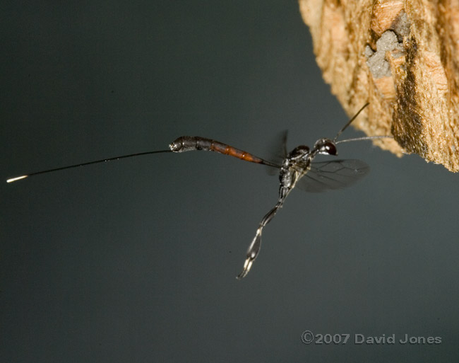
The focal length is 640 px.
(1) How far does the insect lie from the point of view of this shot (meters)? A rough figure will do. Digits only.
Solution: 0.06
(2) Report the longest visible dimension of the insect. I need it in meters. A rough figure will do. Digits only.
Solution: 0.03
